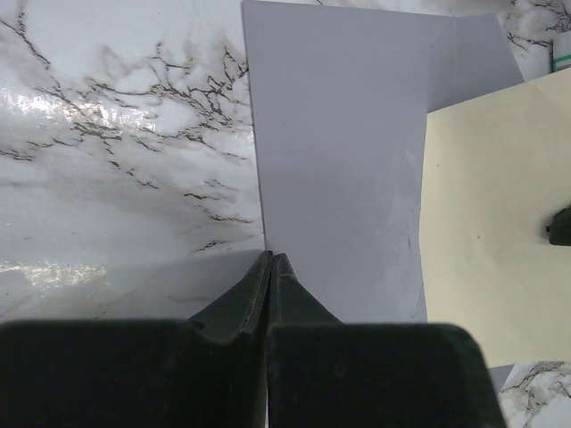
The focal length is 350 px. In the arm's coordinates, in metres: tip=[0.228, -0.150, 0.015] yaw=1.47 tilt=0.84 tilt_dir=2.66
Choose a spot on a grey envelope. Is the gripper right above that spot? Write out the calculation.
Grey envelope: pixel (348, 82)
Spot straight below the gripper: (269, 259)
Error right in the image: about 0.038 m
Error up in the image: about 0.078 m
Image right, in the arm's axes = (cos(yaw), sin(yaw)) = (cos(1.47), sin(1.47)) = (0.101, 0.995)
Image up, in the arm's axes = (-sin(yaw), cos(yaw)) = (-0.995, 0.101)
Move = error right * image right + error up * image up = 0.038 * (0.101, 0.995) + 0.078 * (-0.995, 0.101) = (-0.074, 0.046) m
Target = tip + move = (0.228, -0.150) + (-0.074, 0.046) = (0.154, -0.104) m
Length of the move = sqrt((-0.074)^2 + 0.046^2) = 0.087 m
Lined up (within 0.02 m)? 0.087 >= 0.02, so no
